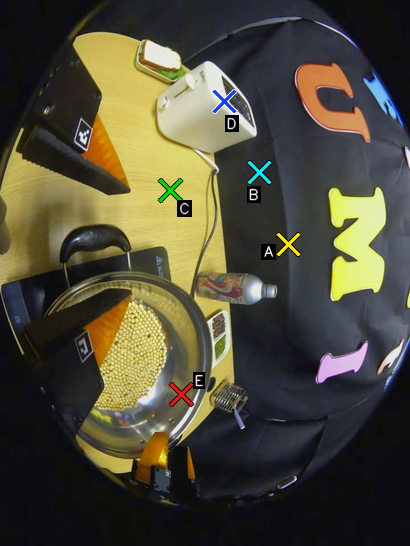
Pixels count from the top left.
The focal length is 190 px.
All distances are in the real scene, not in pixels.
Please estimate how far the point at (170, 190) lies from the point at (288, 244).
Taking depth into account, the point at (170, 190) and the point at (288, 244) are 16.1 in apart.

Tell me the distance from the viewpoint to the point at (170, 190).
The point at (170, 190) is at a depth of 11.5 in.

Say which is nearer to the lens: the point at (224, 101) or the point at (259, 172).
In this photo, of the point at (224, 101) and the point at (259, 172), the one closer to the camera is the point at (224, 101).

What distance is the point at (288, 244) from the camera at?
The depth at the point at (288, 244) is 19.2 in.

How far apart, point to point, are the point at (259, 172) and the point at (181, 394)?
A straight line from the point at (259, 172) to the point at (181, 394) would be 22.6 in long.

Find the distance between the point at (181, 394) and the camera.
The camera is separated from the point at (181, 394) by 8.8 in.

